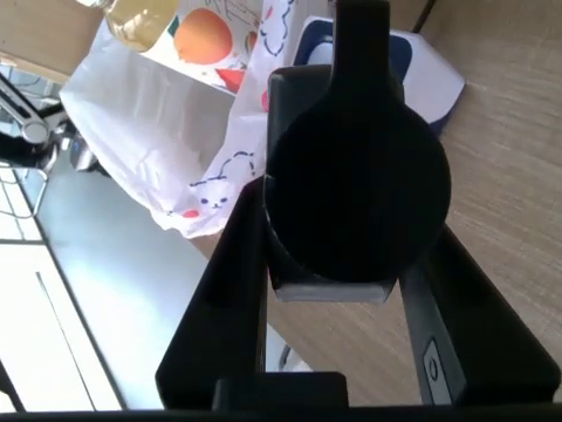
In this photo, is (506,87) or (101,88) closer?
(506,87)

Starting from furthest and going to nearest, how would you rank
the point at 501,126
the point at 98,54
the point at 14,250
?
the point at 14,250 > the point at 98,54 > the point at 501,126

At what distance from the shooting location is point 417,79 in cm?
19.4

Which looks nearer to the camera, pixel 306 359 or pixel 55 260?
pixel 306 359

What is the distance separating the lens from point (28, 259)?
254.9cm

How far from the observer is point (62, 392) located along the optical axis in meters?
1.94

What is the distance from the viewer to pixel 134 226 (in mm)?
2003

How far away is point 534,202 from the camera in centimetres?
20.5

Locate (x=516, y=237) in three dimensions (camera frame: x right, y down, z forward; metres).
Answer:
(0.132, 0.015, 0.209)

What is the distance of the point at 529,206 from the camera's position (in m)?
0.21

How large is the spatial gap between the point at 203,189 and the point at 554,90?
0.23 metres

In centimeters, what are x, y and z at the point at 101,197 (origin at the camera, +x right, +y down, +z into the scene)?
(-105.8, -7.9, 230.6)

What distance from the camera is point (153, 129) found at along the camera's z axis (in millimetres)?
413

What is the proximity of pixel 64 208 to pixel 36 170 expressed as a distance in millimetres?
439

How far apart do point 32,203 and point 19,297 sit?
3.167 feet

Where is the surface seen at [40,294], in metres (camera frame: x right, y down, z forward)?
(-1.455, 0.508, 2.370)

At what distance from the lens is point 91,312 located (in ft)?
7.10

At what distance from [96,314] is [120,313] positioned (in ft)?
0.85

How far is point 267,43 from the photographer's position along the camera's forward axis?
25.9 cm

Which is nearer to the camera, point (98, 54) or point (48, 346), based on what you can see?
point (98, 54)

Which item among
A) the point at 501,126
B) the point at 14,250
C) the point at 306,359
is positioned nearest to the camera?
the point at 501,126

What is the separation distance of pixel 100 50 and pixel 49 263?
2.61 m

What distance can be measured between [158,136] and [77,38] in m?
0.43
